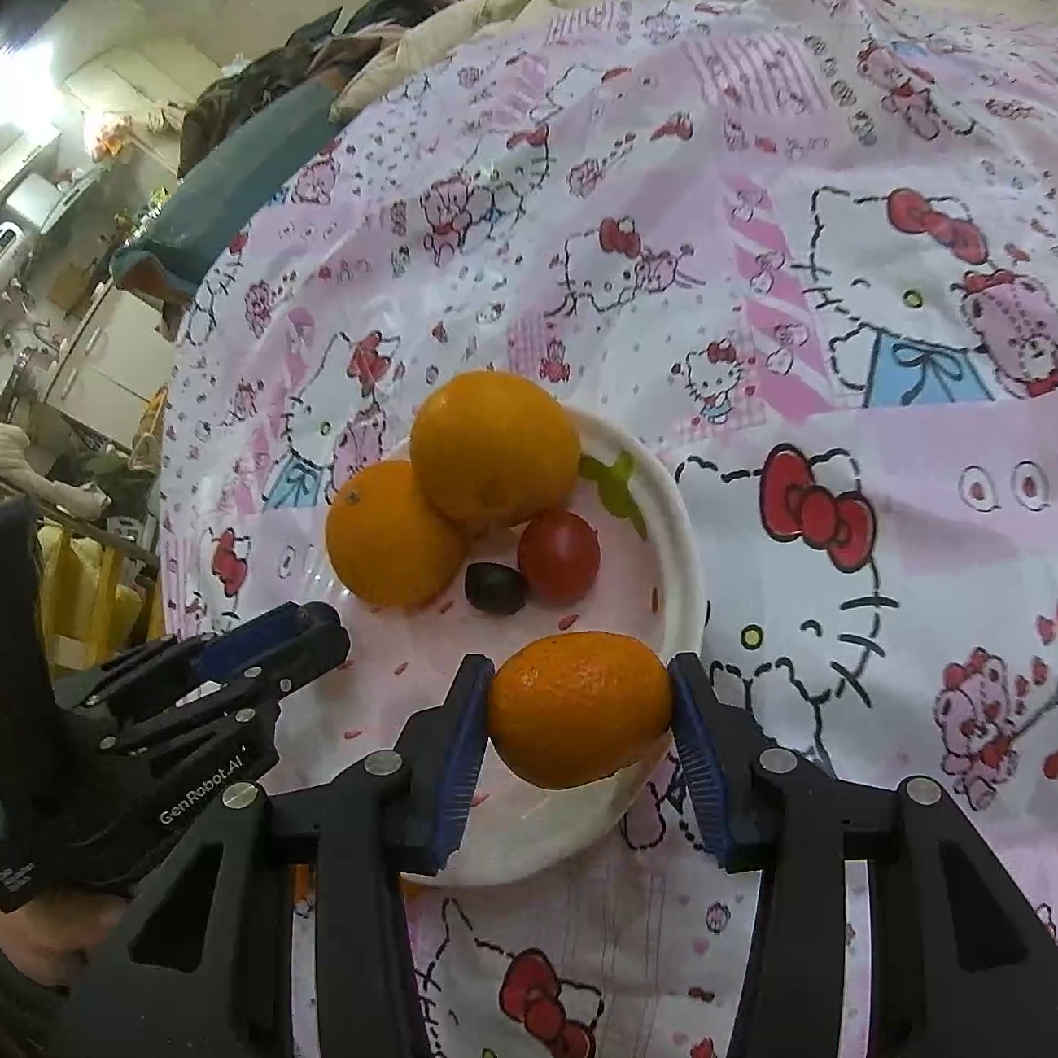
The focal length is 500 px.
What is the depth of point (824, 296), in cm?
17.3
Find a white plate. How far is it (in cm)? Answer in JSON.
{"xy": [682, 570], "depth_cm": 15.3}
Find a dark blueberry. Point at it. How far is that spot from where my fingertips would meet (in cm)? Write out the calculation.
Where the fingertips would meet: at (584, 680), depth ≈ 12.9 cm
Dark blueberry: at (495, 587), depth ≈ 19.0 cm
Ahead = object depth - fingertip depth = 19.0 - 12.9 = 6.1 cm
Right of the fingertips ≈ -3.4 cm
Down from the fingertips ≈ -1.9 cm
Straight-line distance = sqrt(ahead^2 + right^2 + down^2) = sqrt(6.1^2 + (-3.4)^2 + (-1.9)^2) = 7.2 cm
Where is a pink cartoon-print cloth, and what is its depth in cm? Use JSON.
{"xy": [966, 487], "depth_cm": 12.6}
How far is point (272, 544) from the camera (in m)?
0.261
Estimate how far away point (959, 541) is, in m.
0.122
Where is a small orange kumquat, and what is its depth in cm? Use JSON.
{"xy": [580, 706], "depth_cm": 9.6}
